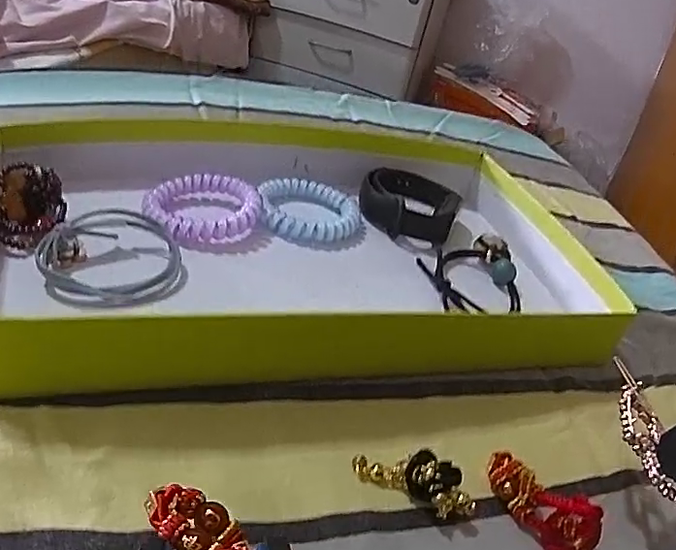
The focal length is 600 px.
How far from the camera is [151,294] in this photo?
0.217 meters

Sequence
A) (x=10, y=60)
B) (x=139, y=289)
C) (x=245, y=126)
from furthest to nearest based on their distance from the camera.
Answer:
1. (x=10, y=60)
2. (x=245, y=126)
3. (x=139, y=289)

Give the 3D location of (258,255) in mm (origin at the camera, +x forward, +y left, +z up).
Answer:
(257, 34, 8)

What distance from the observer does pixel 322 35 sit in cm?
131.5

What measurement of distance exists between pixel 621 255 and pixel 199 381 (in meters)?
0.333

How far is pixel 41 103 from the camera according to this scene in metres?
0.347

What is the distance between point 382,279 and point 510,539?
129 millimetres

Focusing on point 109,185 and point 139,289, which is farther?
point 109,185

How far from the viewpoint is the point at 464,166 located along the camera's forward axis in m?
0.363

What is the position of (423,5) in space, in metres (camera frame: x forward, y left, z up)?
(1.216, -0.208, 0.597)

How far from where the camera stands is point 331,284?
254 millimetres

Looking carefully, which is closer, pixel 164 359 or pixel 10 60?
pixel 164 359

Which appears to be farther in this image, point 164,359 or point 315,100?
point 315,100

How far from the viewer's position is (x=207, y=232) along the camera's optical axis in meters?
0.249

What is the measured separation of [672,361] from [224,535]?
29.1 centimetres

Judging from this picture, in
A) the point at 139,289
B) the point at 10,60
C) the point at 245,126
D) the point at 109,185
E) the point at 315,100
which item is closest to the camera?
the point at 139,289

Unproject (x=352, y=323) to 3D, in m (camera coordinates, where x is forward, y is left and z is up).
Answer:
(0.190, -0.005, -0.015)

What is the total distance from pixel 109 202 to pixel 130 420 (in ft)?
0.429

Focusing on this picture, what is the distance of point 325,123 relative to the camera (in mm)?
420

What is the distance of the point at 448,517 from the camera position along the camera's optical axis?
6.96 inches

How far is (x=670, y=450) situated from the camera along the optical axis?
0.182 m

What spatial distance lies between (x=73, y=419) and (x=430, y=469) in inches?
4.38

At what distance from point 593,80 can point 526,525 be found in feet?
5.579
